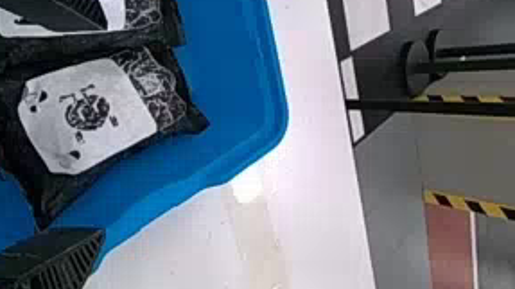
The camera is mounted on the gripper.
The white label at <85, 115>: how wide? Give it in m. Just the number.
0.062
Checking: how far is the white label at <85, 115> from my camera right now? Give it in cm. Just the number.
21.2
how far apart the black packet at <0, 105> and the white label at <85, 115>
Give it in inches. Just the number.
1.6
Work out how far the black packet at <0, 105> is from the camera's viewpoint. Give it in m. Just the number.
0.193
